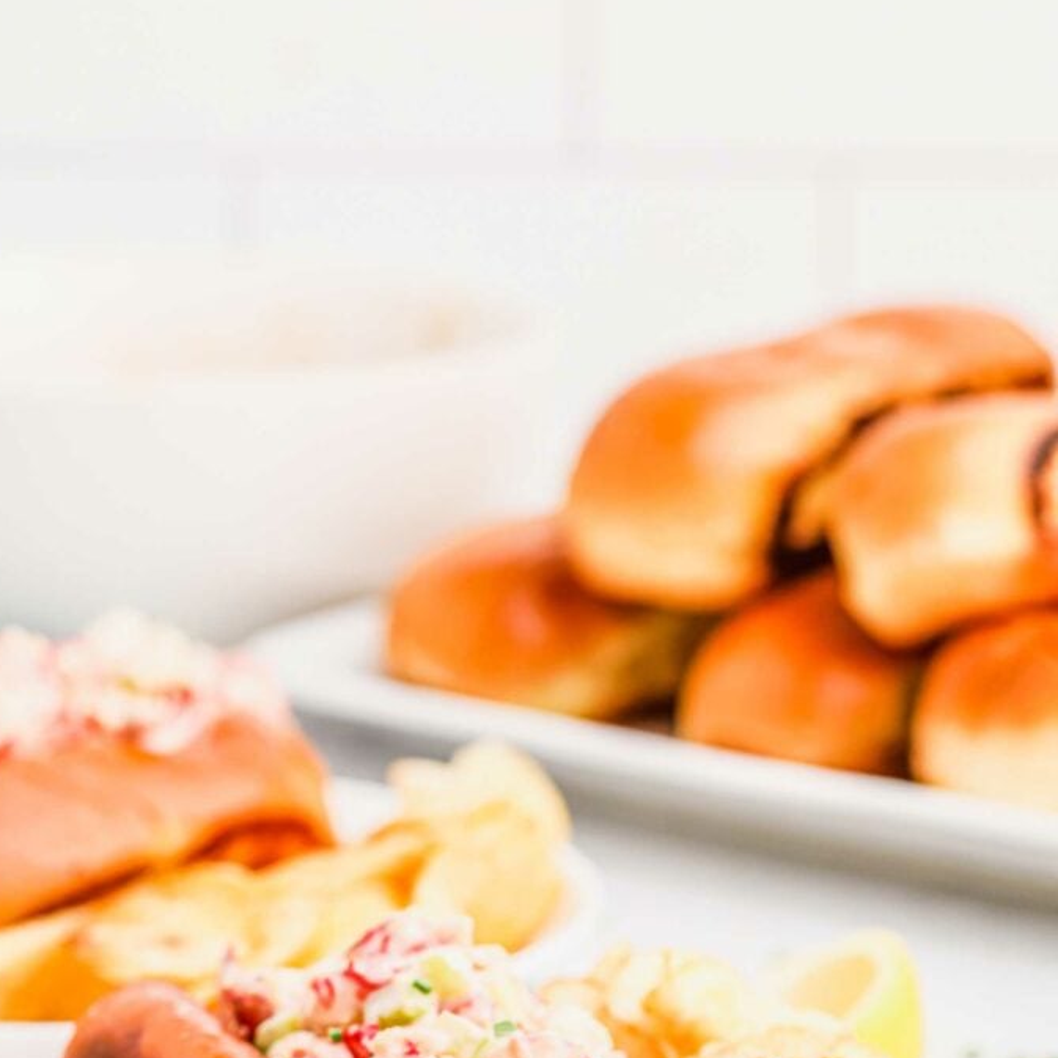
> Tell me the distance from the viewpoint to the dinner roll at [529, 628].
The dinner roll at [529, 628] has a depth from the camera of 114.6 cm.
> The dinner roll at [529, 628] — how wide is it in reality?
From the image, the width of the dinner roll at [529, 628] is estimated at 5.5 cm.
